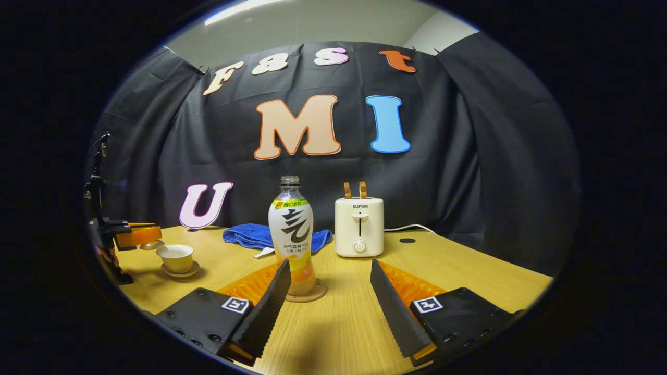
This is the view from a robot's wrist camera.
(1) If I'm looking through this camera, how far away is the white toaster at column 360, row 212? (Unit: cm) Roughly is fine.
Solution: Close to 42 centimetres.
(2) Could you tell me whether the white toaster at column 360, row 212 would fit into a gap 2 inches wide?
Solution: no
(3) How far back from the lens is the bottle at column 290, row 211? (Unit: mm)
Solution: Around 220 millimetres.
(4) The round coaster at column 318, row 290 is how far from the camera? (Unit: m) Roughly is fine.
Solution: Its depth is about 0.26 metres.
